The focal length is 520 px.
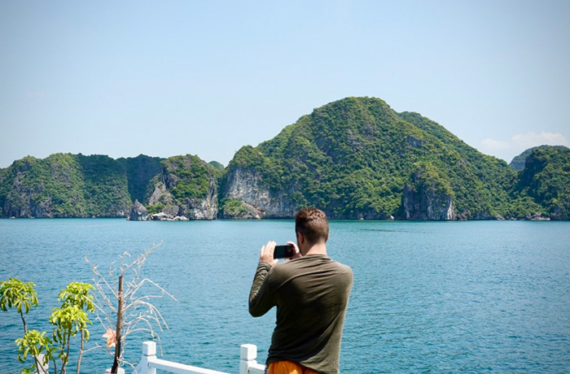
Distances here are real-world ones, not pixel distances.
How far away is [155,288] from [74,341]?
12.1 m

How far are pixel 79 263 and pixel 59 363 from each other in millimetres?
27028

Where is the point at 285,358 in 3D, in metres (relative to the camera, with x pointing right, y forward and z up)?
(0.00, 2.66, -0.88)

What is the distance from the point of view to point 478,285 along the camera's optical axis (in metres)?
30.7

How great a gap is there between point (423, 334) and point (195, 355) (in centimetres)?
835

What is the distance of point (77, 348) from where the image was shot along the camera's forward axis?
1612 centimetres

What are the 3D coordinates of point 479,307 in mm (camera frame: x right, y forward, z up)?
(8995, 24094, -5600)

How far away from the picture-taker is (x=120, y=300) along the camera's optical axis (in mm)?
5562

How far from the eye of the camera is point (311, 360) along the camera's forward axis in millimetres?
2639

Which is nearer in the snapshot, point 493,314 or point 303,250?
point 303,250

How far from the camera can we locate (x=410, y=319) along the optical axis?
70.0ft

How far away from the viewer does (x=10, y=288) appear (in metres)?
5.30

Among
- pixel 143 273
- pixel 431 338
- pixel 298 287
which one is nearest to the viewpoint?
pixel 298 287

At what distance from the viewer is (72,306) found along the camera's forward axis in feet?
18.1

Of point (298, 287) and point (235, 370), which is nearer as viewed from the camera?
point (298, 287)

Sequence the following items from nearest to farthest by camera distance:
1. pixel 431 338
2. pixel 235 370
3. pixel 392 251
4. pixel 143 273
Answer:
pixel 235 370
pixel 431 338
pixel 143 273
pixel 392 251

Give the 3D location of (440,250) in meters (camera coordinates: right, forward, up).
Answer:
(15.82, 53.06, -6.52)

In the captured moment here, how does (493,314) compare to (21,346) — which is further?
(493,314)

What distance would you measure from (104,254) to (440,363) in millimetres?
38660

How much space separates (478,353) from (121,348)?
45.4 feet

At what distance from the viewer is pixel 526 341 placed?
1833 centimetres

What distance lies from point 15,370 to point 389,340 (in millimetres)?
11469

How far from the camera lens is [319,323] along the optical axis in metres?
2.65
